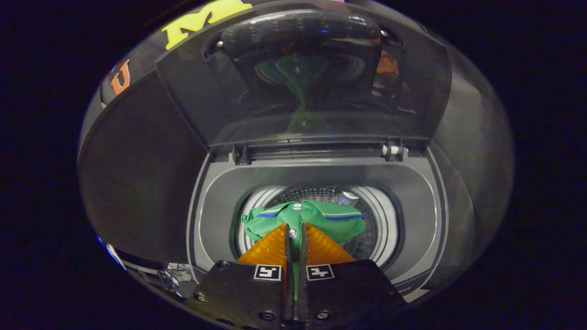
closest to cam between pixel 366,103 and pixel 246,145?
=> Pixel 366,103
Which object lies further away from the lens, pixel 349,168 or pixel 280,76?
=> Pixel 349,168
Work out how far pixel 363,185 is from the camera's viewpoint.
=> 21.7 centimetres
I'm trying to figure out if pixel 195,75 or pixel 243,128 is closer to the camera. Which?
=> Pixel 195,75
